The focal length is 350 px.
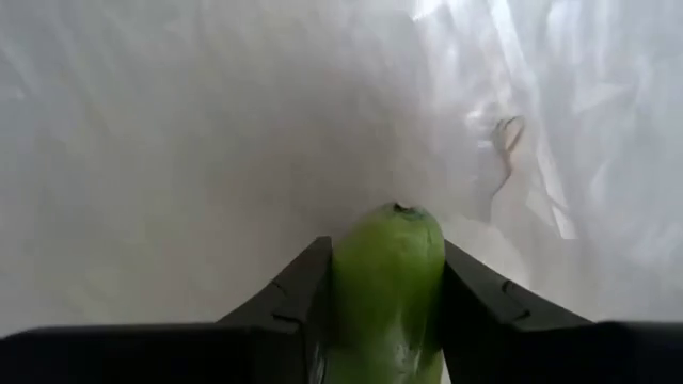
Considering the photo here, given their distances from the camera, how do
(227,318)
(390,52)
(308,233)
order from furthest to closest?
(308,233) → (390,52) → (227,318)

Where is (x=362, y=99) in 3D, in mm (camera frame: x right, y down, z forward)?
(6, -29, 108)

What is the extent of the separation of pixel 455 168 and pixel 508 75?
0.03 metres

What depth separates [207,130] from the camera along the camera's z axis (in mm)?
115

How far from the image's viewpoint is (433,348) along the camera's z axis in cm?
8.6

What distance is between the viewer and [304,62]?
4.14 inches

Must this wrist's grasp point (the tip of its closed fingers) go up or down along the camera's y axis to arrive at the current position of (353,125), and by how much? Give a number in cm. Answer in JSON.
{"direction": "up", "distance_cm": 4.0}

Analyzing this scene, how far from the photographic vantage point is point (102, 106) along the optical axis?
0.11 meters

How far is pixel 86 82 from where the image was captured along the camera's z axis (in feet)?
0.36

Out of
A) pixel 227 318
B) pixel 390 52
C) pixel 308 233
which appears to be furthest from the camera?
pixel 308 233

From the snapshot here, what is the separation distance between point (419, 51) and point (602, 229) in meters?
0.09

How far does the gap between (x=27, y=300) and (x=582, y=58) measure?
227mm

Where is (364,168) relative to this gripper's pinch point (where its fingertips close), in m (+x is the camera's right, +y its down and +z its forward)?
(-0.004, -0.027, 0.007)

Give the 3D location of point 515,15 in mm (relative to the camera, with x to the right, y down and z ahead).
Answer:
(49, -50, 97)

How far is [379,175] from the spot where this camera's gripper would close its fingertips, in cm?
2.6

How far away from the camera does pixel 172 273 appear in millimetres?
137

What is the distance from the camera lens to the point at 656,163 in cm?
10.9

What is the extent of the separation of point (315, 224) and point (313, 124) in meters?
0.04

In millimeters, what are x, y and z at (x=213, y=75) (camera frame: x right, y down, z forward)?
(-41, -37, 108)

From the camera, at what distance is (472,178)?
0.377ft

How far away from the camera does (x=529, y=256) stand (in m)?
0.12

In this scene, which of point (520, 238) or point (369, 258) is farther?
point (520, 238)

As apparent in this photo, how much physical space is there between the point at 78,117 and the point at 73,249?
54 millimetres

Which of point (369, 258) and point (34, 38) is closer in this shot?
point (369, 258)

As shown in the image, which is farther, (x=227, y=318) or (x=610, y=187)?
(x=610, y=187)

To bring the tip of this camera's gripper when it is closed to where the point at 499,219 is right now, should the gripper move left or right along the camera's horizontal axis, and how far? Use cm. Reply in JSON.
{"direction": "right", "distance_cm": 4.4}

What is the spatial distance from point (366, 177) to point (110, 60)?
3.55 inches
